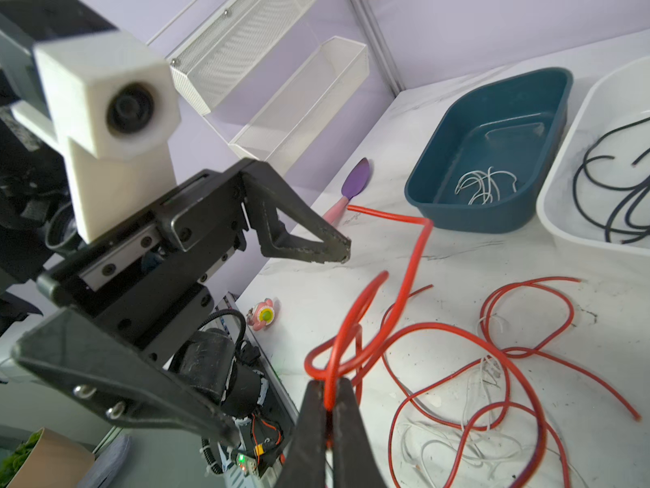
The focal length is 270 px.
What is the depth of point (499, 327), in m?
0.287
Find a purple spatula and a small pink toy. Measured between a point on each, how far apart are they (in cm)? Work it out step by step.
Purple spatula: at (354, 185), depth ≈ 62.1 cm
Small pink toy: at (262, 314), depth ≈ 49.6 cm
Offset across the image ≈ 29.9 cm
Depth offset = 62.1 - 49.6 = 12.5 cm
Distance = √(offset across the image² + depth offset²) = √(29.9² + 12.5²) = 32.4 cm
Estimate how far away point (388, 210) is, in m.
0.508
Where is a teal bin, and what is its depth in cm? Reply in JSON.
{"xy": [500, 127], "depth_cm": 45.1}
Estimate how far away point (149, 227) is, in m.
0.140
